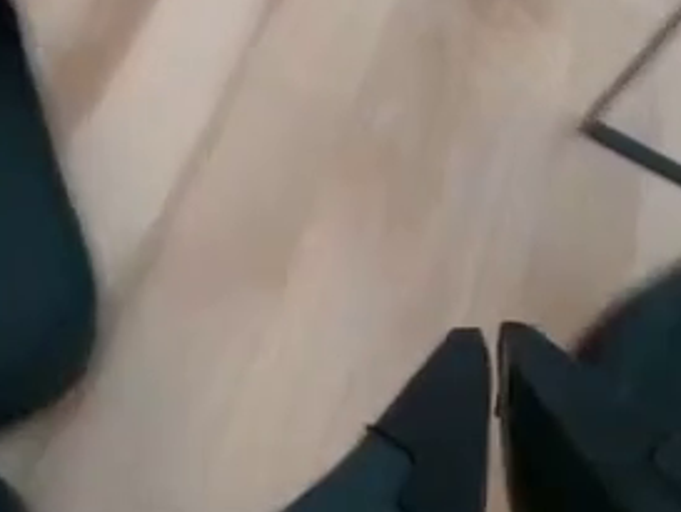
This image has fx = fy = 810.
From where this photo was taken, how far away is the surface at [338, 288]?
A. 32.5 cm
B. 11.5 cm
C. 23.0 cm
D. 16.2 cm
A.
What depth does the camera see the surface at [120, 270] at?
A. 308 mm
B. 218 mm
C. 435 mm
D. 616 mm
A.
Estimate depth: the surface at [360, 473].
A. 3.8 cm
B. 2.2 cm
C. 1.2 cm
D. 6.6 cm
D.
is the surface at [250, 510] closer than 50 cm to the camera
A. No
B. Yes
B.
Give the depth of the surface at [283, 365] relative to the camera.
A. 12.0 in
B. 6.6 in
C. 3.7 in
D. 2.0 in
A.
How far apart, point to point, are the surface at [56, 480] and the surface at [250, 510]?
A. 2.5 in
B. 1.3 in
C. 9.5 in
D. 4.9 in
A.
